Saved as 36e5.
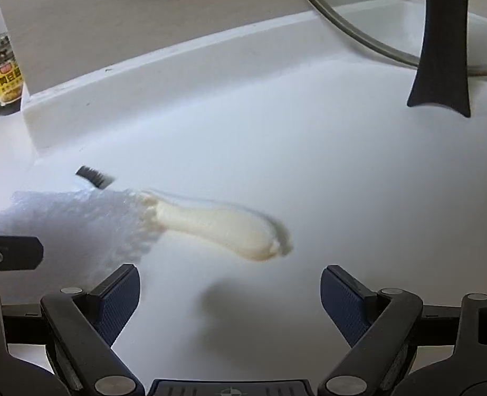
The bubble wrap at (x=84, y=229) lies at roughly twenty-five centimetres from the camera.
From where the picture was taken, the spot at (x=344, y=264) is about twenty-one centimetres away.
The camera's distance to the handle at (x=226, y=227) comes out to twenty-three centimetres.
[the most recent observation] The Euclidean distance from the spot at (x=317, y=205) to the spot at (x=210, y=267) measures eight centimetres.
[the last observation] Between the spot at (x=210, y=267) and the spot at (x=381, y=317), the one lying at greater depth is the spot at (x=210, y=267).
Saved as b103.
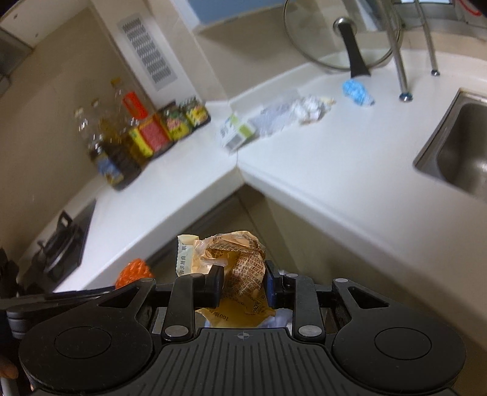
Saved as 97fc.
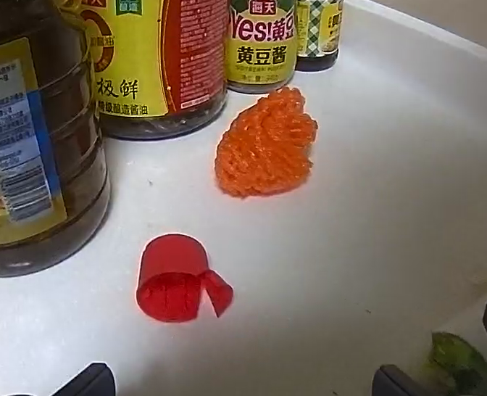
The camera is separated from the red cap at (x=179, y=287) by twenty-five centimetres.
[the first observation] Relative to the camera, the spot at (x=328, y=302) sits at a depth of thirteen centimetres.
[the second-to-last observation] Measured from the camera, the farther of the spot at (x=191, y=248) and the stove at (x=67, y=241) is the stove at (x=67, y=241).
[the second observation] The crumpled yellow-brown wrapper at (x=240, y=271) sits twelve centimetres from the camera.
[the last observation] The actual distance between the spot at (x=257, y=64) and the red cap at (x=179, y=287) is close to twenty-two centimetres.
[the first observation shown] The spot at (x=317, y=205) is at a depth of twenty-five centimetres.
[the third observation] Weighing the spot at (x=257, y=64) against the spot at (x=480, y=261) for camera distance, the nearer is the spot at (x=480, y=261).
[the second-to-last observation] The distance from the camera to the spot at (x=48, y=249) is forty-nine centimetres.
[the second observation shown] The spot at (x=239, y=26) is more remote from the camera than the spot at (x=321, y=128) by eleven centimetres.
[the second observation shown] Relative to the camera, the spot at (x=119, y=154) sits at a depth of fifty-six centimetres.
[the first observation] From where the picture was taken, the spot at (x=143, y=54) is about thirty-four centimetres away.
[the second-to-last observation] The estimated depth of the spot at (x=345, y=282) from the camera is eight centimetres.
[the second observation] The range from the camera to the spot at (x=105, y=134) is fifty-three centimetres.
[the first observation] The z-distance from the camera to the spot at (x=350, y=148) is twenty-nine centimetres.
